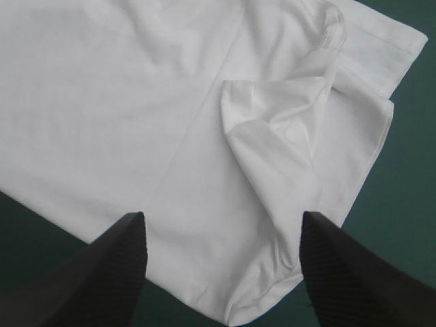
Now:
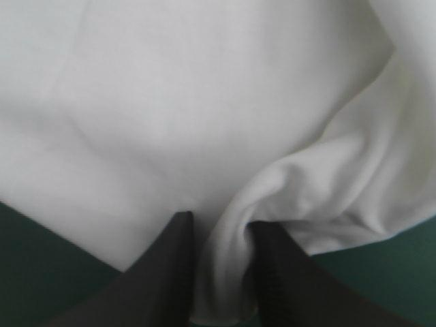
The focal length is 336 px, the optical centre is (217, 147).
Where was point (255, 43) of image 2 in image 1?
[218, 199]
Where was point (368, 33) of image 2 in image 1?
[254, 198]
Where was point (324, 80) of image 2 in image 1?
[241, 213]
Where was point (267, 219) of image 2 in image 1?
moved
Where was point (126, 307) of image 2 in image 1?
on the gripper
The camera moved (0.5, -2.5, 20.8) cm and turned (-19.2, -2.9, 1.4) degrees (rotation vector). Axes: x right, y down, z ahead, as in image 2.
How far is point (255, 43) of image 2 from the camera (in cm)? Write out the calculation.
Same point in image 1: (218, 199)
Lens distortion: small
Corrected for the turn = (218, 199) rotated by (19.2, 2.9, -1.4) degrees = (235, 85)
Disparity in y = 85 − 43 = 42 px
Pixels from centre = 85 − 147 = -62 px
Depth = (focal length × move down − pixels from centre × move ahead) / disparity = (336 × (-2.5) − (-62) × 20.8) / 42 = (-840 − (-1289.6)) / 42 = 449.6 / 42 = 10.7 cm
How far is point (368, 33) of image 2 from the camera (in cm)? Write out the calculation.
Same point in image 1: (254, 198)
Lens distortion: small
Corrected for the turn = (254, 198) rotated by (19.2, 2.9, -1.4) degrees = (272, 83)
Disparity in x = 272 − 368 = -96 px
Pixels from centre = 272 − 217 = 55 px
Depth = (focal length × move right − pixels from centre × move ahead) / disparity = (336 × 0.5 − 55 × 20.8) / (-96) = (168 − 1144) / (-96) = -976 / (-96) = 10.2 cm
